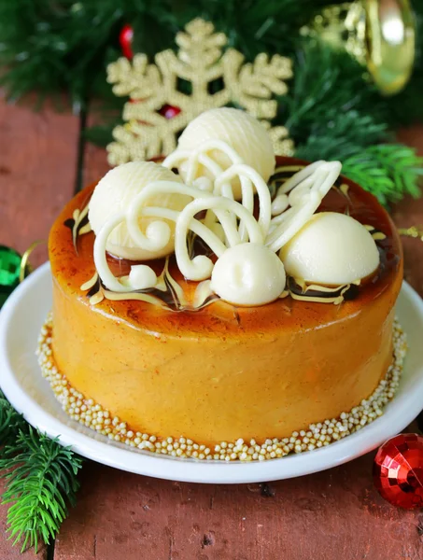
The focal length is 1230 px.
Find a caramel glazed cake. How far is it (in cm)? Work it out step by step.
Location: (223, 301)
Endpoints: (55, 304), (397, 293)
Span in pixels = sqrt((397 - 55)^2 + (304 - 293)^2) = 342 px
True span: about 16.7 cm
Depth = focal length * true span / span in pixels = 1230 * 16.7 / 342 = 60.1 cm
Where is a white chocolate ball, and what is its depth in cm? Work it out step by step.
Location: (121, 201)
Endpoints: (121, 257), (142, 161)
Span in pixels = sqrt((142 - 121)^2 + (257 - 161)^2) = 98 px
True span: about 4.8 cm
Depth = focal length * true span / span in pixels = 1230 * 4.8 / 98 = 60.2 cm
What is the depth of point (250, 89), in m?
0.848
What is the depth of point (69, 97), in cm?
99.1
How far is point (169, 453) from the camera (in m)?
0.602
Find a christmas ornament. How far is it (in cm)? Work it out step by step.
Location: (191, 91)
Endpoints: (124, 108), (290, 67)
Span in pixels = sqrt((290 - 124)^2 + (108 - 67)^2) = 171 px
True span: about 11.8 cm
Depth = focal length * true span / span in pixels = 1230 * 11.8 / 171 = 84.9 cm
